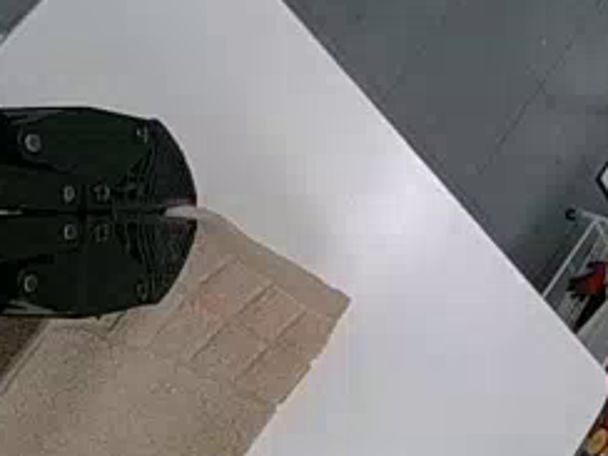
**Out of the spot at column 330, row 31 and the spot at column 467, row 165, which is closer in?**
It's the spot at column 330, row 31.

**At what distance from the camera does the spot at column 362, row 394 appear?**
I'd estimate 0.36 m.

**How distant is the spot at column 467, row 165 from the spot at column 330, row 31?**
It's about 0.56 m.

